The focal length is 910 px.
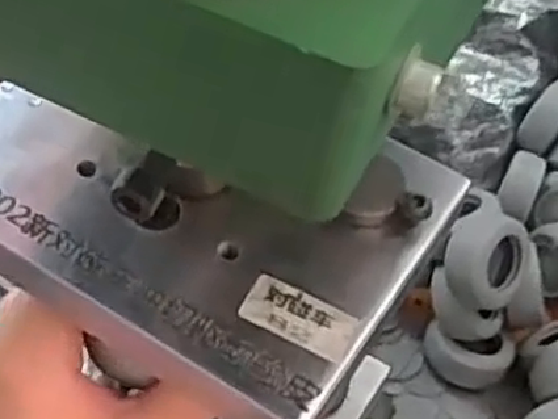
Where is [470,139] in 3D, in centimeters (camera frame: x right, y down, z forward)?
(11.5, -4.2, 56.7)

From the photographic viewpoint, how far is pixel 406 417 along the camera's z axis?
0.498m

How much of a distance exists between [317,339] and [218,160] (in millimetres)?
69

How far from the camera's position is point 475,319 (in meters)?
0.496

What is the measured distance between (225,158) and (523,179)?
410mm

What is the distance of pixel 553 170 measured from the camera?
22.27 inches

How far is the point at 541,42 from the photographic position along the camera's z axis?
0.604 meters

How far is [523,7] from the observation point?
0.582m

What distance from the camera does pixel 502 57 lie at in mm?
577

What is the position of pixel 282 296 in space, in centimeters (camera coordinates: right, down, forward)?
(0.1, 2.3, 24.0)

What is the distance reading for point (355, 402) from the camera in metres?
0.352

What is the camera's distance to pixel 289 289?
0.792 ft

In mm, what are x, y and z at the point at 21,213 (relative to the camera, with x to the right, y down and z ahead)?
(-69, 1, 242)

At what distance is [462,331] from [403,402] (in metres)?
0.050

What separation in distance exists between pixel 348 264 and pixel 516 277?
25.4cm

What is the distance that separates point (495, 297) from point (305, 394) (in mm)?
272

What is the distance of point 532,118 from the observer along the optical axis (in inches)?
22.31
